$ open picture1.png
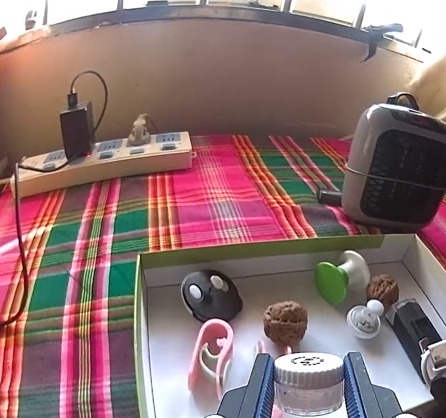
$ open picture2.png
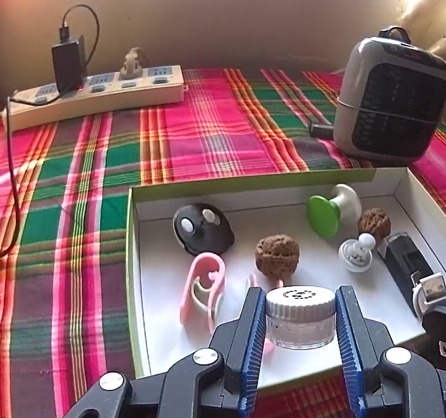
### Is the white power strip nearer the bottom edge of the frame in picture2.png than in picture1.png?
no

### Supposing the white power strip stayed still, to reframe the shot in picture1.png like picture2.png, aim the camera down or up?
down

